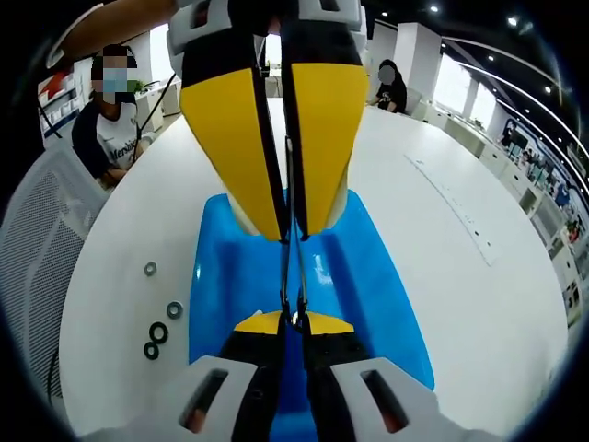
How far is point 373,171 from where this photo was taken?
0.29 metres

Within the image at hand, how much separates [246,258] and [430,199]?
28.4 centimetres

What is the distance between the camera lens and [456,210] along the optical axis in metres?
0.25

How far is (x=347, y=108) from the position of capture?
0.136 ft

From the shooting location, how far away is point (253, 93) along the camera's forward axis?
0.128 ft

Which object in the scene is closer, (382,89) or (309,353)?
(309,353)

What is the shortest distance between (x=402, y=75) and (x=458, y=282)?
4.21 metres

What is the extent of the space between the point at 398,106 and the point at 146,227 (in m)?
2.30

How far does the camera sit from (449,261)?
0.583ft

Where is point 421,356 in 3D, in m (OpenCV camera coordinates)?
(0.068, 0.071, 0.071)

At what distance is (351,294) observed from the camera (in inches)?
5.74

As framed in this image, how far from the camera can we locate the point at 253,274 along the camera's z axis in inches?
6.07

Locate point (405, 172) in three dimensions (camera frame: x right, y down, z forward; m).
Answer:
(0.197, -0.095, 0.305)

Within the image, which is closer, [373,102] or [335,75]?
[335,75]

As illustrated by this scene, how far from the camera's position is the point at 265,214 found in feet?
0.16

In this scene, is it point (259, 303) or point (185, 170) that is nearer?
point (259, 303)

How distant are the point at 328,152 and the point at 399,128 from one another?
651mm
